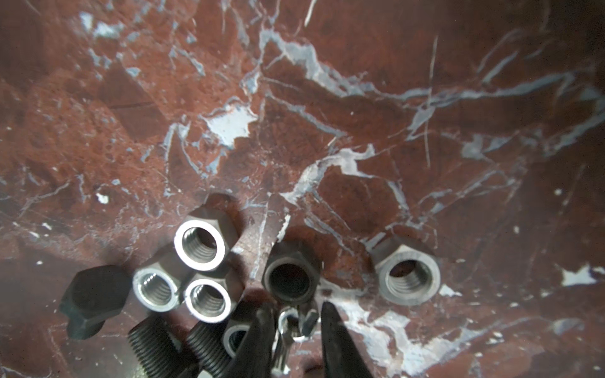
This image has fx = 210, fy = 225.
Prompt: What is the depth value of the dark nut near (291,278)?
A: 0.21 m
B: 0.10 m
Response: B

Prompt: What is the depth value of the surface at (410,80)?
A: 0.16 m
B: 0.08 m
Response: B

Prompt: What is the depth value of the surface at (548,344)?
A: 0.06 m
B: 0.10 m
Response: B

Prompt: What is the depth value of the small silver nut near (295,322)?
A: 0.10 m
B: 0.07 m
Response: A

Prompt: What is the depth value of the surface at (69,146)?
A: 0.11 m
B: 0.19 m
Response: A

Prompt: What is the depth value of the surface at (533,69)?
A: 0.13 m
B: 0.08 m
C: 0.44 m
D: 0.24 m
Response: B

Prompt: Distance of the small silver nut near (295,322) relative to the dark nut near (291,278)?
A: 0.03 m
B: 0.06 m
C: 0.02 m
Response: C

